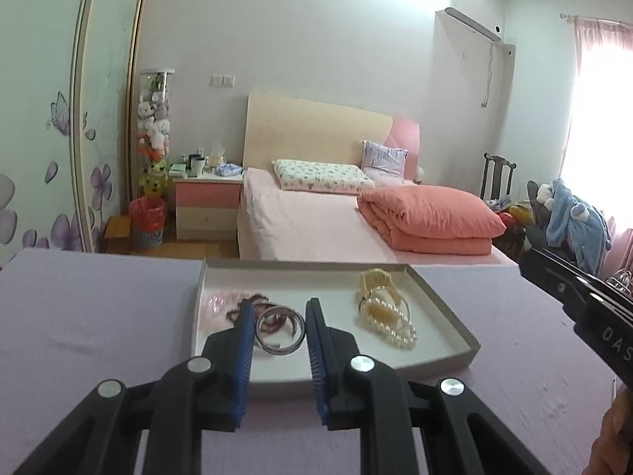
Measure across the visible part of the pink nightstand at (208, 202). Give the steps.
Actual size ≈ 46.5 cm
Edge pixels: (208, 173), (208, 240)
Size in the image = 240 − 173 = 67 px
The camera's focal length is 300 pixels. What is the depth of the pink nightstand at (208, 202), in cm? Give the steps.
Distance from the camera = focal length × actual size / size in the image = 300 × 46.5 / 67 = 208.2 cm
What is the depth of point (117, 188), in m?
1.83
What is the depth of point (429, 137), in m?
2.40
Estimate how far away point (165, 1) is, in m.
1.57
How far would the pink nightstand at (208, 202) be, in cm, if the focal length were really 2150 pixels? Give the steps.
Distance from the camera = focal length × actual size / size in the image = 2150 × 46.5 / 67 = 1492.2 cm
